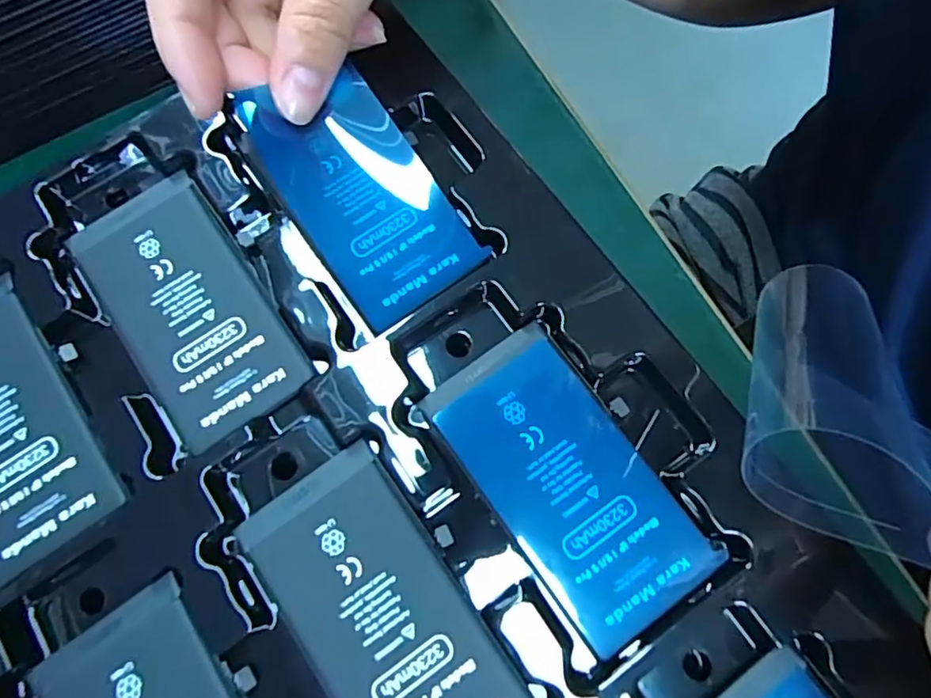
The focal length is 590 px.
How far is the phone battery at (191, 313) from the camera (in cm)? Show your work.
Opposite edges: (123, 203), (257, 417)
Actual size ≈ 7.8 cm
Size in the image = sqrt((257 - 123)^2 + (417 - 203)^2) = 252 px
Depth = focal length * actual size / size in the image = 590 * 7.8 / 252 = 18.3 cm
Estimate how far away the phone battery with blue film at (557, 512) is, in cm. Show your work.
Opposite edges: (468, 365), (670, 610)
Actual size ≈ 9.0 cm
Size in the image = sqrt((670 - 468)^2 + (610 - 365)^2) = 318 px
Depth = focal length * actual size / size in the image = 590 * 9.0 / 318 = 16.7 cm
